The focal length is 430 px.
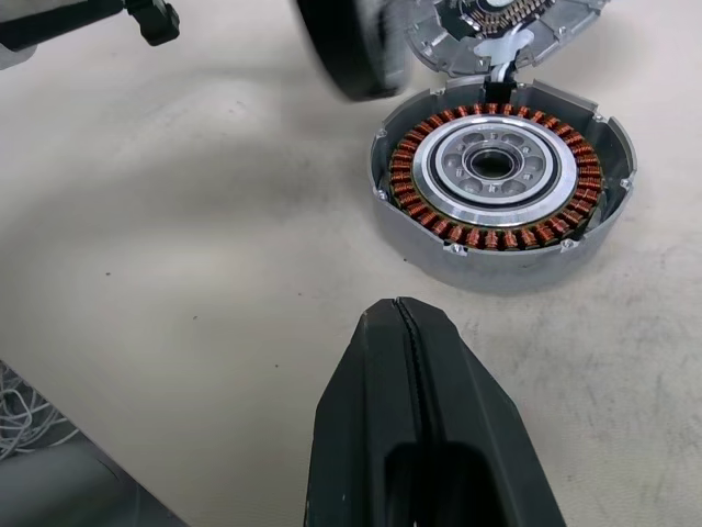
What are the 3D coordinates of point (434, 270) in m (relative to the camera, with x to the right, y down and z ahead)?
(0.032, 0.003, 0.160)

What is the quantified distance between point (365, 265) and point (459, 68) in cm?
9.8

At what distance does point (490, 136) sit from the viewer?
0.173 meters

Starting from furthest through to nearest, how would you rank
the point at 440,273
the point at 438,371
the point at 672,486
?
the point at 440,273
the point at 672,486
the point at 438,371

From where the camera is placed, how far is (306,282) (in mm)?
173

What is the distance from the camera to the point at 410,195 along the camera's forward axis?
6.40 inches

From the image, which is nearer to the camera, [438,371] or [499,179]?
[438,371]

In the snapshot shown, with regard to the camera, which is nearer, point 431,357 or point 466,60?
point 431,357

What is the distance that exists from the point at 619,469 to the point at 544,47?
157mm

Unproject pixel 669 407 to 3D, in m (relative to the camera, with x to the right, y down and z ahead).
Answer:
(0.097, 0.043, 0.129)

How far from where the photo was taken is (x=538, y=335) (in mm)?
148

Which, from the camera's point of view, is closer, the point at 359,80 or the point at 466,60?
the point at 359,80

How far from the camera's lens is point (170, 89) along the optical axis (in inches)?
10.18

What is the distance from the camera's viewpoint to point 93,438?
0.152 metres

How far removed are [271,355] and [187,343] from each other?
35 millimetres

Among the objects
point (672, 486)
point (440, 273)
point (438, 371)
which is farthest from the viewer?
point (440, 273)

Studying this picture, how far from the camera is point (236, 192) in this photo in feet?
0.671

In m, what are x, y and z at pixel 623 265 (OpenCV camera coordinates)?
(0.101, 0.000, 0.157)

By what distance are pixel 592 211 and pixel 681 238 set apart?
0.042m

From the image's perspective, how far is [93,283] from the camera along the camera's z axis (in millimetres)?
188

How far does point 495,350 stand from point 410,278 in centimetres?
4.1

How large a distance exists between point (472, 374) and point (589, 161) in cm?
12.8

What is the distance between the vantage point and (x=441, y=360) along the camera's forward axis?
7.0cm
